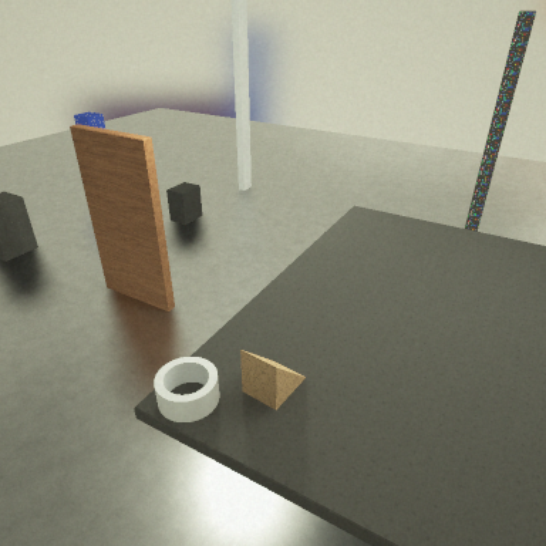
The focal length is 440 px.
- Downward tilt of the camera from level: 31 deg
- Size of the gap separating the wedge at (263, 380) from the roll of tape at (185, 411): 4 cm
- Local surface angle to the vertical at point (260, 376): 0 deg
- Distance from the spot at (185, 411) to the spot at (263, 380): 13 cm
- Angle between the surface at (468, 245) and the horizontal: 0 deg
